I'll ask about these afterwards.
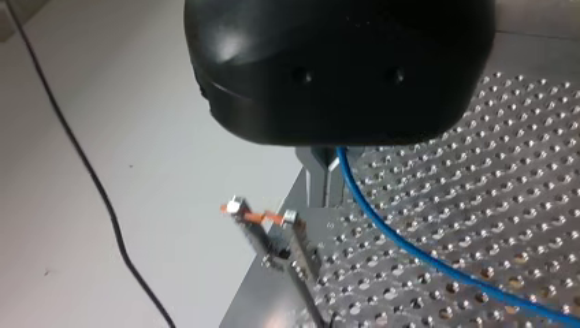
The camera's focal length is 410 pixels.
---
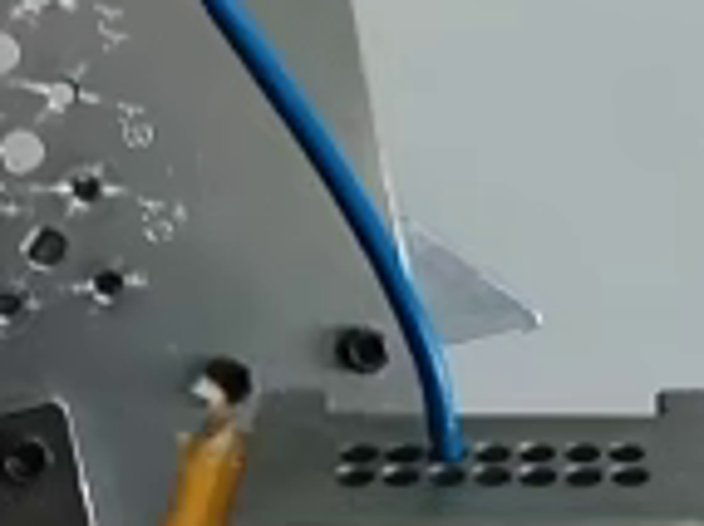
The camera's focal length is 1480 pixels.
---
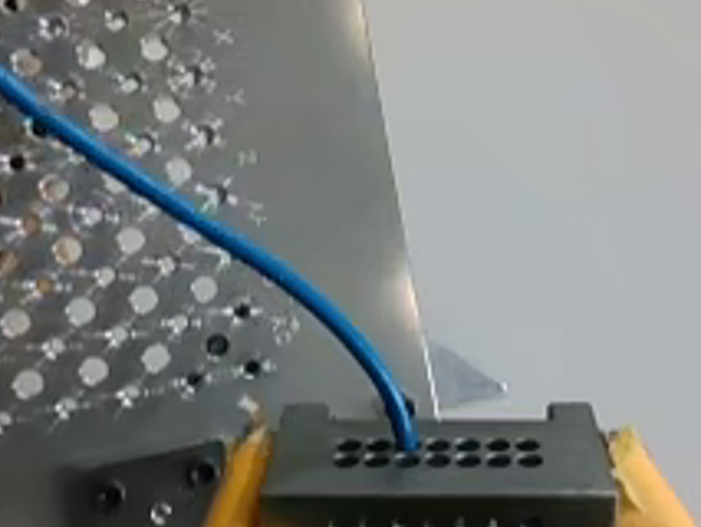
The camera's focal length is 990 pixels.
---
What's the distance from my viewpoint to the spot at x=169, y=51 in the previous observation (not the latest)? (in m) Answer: 0.31
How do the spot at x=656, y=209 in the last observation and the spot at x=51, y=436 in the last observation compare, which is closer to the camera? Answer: spot at x=51, y=436 in the last observation
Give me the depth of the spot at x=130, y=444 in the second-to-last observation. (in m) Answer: 0.31
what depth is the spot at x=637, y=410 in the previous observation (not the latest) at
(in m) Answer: 0.37
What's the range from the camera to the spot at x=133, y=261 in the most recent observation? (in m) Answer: 0.33
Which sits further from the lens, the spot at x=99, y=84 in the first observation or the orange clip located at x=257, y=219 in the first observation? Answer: spot at x=99, y=84 in the first observation
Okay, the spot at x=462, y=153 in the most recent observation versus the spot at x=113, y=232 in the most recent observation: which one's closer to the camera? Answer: spot at x=113, y=232 in the most recent observation
